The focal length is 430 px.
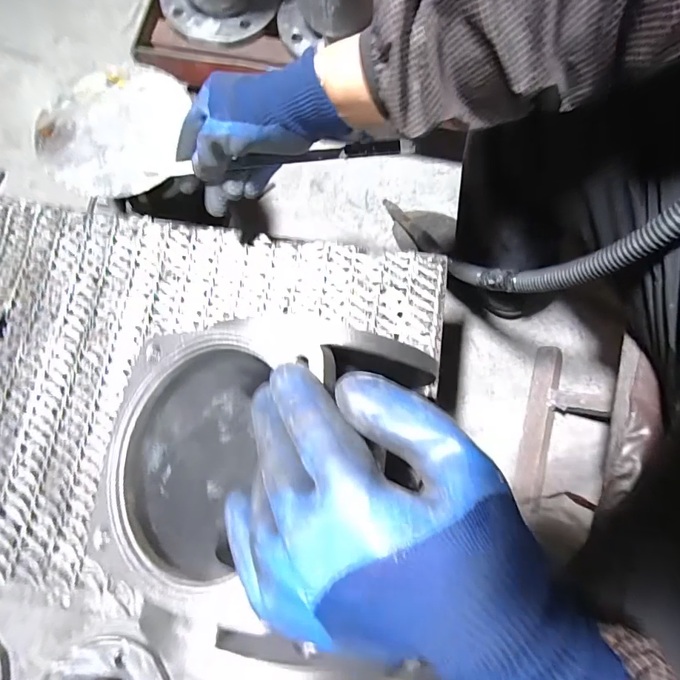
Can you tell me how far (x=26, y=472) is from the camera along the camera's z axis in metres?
0.413

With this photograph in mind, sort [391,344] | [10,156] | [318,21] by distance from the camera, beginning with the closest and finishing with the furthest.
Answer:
[391,344], [318,21], [10,156]

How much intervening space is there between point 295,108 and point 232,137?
0.179 ft

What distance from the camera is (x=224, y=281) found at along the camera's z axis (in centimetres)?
46.7

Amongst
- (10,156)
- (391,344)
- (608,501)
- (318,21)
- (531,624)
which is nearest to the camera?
(531,624)

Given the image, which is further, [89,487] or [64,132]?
[64,132]

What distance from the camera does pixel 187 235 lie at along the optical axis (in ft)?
1.557

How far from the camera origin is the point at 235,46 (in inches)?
24.96

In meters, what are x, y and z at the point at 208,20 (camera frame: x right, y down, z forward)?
(-0.190, -0.463, 0.620)

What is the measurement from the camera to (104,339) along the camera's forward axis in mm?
449

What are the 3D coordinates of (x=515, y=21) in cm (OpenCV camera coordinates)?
(9.9, -18.0, 24.2)

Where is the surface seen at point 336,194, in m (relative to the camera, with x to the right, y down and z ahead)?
(-0.006, -0.244, 0.718)

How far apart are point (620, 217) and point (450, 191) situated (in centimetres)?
39.4

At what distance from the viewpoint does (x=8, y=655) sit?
0.540 meters

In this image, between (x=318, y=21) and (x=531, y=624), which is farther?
(x=318, y=21)

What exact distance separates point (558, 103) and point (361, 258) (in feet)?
0.751

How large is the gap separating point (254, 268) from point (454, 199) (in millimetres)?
412

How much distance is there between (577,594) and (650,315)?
0.224 meters

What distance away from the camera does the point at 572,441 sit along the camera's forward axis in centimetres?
61.8

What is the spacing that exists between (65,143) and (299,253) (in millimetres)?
271

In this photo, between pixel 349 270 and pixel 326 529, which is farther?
pixel 349 270

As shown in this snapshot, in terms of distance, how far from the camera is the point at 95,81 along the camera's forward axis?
1.558ft

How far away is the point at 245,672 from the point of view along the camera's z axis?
8.42 inches
